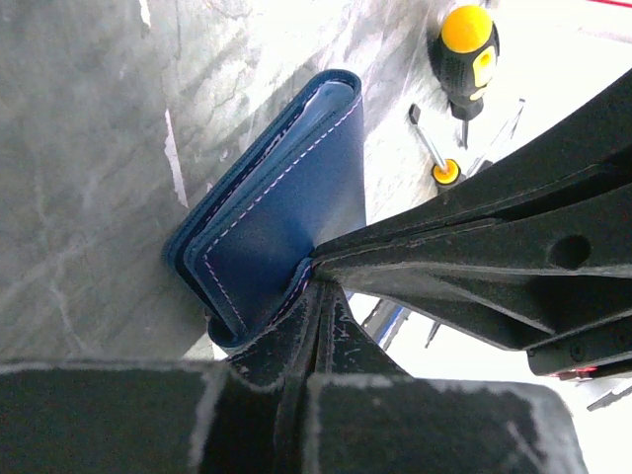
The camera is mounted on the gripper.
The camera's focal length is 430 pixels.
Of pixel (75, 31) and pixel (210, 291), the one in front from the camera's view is pixel (75, 31).
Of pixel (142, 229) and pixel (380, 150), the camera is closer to pixel (142, 229).
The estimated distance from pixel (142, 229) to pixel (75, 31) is 4.2 centimetres.
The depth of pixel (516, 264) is 10.4 centimetres.
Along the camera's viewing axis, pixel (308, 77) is 12.4 centimetres out.
